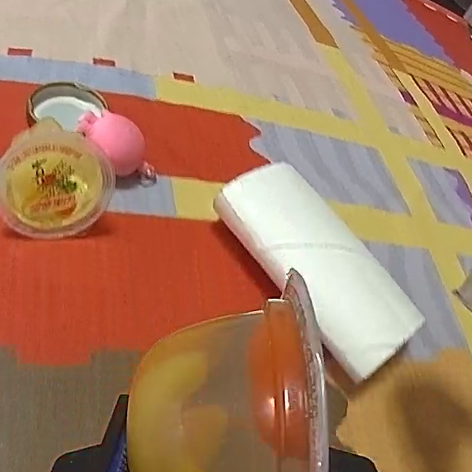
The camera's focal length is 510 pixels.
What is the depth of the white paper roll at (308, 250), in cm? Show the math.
True span ≈ 9.9 cm
Opposite edges: (245, 172), (394, 355)
Span in the image = √((394 − 245)² + (355 − 172)²) = 236 px
Depth = focal length × true span ÷ span in the image = 510 × 9.9 ÷ 236 = 21.4 cm
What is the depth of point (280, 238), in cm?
20.8
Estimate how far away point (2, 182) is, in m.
0.172
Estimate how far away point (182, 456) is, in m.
0.097
